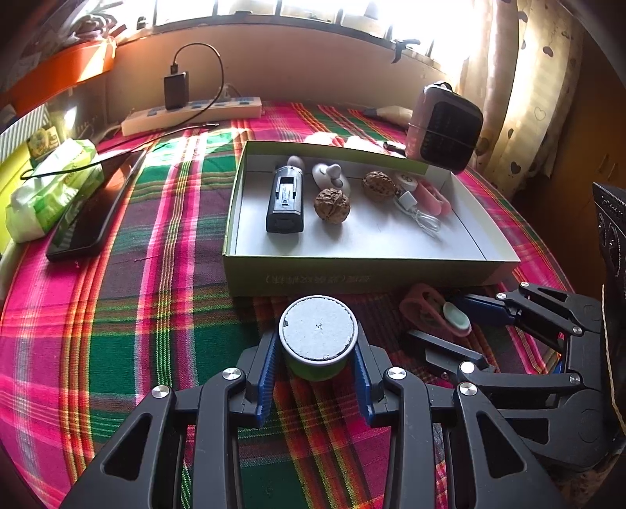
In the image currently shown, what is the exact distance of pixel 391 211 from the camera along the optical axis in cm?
21.9

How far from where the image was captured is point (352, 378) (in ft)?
0.39

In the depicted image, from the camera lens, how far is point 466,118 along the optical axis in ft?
0.81

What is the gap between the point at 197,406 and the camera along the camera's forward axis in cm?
6.2

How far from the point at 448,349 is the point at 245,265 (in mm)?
111

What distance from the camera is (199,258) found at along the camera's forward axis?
149 mm

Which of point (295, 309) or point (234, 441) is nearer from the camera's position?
point (234, 441)

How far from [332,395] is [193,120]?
1.361 ft

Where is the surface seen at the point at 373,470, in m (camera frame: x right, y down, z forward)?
(0.030, 0.102, 0.086)

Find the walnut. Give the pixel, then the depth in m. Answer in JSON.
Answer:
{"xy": [331, 206], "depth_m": 0.173}

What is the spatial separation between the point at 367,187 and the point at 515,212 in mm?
354

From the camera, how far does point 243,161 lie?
18.6 centimetres

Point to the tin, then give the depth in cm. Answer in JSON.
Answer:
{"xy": [318, 337], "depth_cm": 9.8}

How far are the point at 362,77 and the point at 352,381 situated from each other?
24.77 inches

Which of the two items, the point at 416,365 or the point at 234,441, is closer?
the point at 234,441

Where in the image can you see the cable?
(421, 215)

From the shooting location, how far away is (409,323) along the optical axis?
0.15 metres

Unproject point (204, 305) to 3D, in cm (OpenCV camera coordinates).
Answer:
(-6.3, 2.3, 12.9)

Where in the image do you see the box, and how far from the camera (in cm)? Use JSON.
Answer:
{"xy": [368, 270], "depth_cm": 13.1}

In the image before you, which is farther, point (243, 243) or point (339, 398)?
point (243, 243)

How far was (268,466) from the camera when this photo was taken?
0.08 metres
